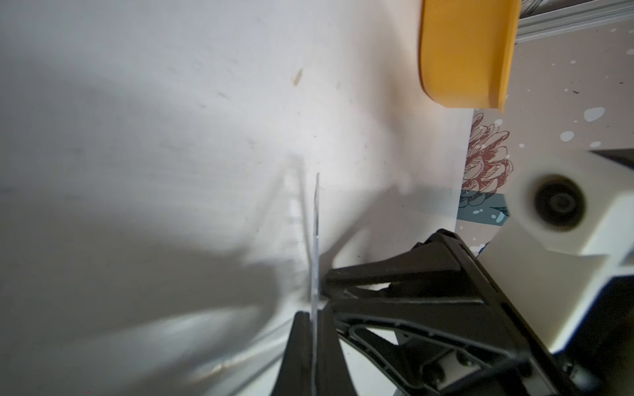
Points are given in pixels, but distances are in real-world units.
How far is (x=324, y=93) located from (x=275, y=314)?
9.8 centimetres

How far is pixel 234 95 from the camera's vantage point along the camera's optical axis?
70 millimetres

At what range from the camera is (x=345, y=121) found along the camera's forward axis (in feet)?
0.395

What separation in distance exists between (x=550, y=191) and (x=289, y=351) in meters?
0.113

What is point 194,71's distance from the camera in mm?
60

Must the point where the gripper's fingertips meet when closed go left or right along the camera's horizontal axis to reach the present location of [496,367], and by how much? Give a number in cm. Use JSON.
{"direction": "right", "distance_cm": 7.5}

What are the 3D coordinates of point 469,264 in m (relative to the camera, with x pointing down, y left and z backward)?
(0.036, -0.085, -0.121)

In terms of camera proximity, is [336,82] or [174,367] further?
[336,82]

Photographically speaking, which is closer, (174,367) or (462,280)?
(174,367)

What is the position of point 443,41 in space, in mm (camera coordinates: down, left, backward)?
(-115, -106, -180)

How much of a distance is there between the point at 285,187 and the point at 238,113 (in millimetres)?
34

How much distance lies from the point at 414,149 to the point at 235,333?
0.715ft

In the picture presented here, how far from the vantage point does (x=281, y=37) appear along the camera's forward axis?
0.265ft

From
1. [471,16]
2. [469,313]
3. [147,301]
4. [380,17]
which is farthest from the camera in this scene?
[471,16]

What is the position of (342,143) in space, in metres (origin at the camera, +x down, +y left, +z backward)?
(-0.026, -0.016, -0.122)

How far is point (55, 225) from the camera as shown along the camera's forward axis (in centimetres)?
4.6

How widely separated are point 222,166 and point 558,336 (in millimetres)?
133

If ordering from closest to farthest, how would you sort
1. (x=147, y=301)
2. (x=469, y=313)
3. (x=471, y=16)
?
(x=147, y=301) < (x=469, y=313) < (x=471, y=16)

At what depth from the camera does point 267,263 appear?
0.308 ft

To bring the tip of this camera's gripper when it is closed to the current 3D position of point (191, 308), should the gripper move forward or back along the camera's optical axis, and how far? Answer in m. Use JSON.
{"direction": "back", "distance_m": 0.024}

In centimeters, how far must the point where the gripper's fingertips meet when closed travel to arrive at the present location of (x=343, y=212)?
5.9

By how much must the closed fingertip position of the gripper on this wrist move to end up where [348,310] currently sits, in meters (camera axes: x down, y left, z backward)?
(0.002, -0.017, -0.011)

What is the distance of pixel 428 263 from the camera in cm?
12.1

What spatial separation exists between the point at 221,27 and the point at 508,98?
2.776 feet

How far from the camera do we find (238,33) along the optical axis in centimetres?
6.8

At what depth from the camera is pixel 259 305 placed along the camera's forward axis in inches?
3.68

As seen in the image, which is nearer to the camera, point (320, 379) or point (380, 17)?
point (320, 379)
